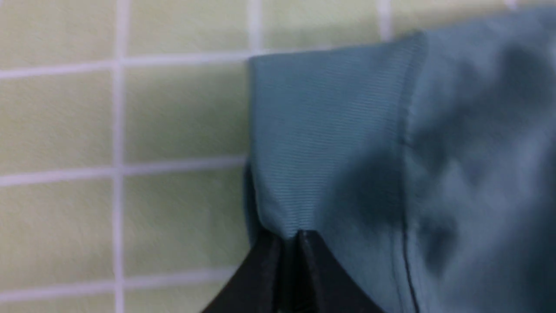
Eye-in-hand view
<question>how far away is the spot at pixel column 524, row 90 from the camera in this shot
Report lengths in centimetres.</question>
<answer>15.5 cm</answer>
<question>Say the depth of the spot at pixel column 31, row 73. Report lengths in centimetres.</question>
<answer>15.7 cm</answer>
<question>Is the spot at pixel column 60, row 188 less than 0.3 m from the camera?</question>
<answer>yep</answer>
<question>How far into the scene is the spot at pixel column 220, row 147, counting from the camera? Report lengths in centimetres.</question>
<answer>15.2 cm</answer>
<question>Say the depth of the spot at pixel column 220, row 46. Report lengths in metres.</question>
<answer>0.160 m</answer>
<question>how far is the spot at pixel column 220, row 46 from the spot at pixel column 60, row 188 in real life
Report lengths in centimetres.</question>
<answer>8.2 cm</answer>
